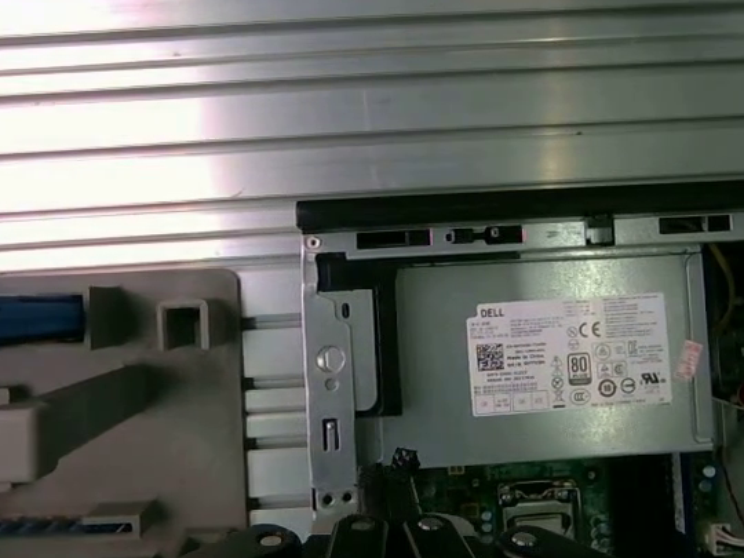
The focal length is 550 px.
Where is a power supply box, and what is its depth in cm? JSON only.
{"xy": [546, 352], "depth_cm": 20.7}
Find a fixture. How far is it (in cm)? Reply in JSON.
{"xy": [79, 419], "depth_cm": 26.2}
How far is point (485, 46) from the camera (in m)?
0.371
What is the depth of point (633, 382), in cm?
20.7
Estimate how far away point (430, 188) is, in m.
0.368
